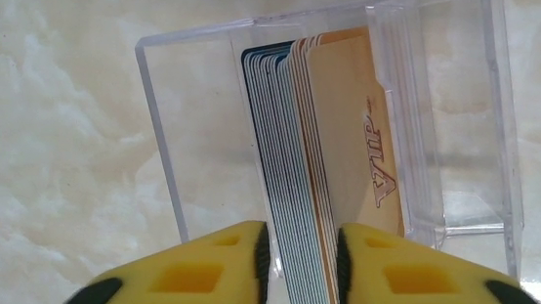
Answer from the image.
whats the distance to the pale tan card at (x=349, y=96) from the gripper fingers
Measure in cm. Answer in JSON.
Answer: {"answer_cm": 3.9}
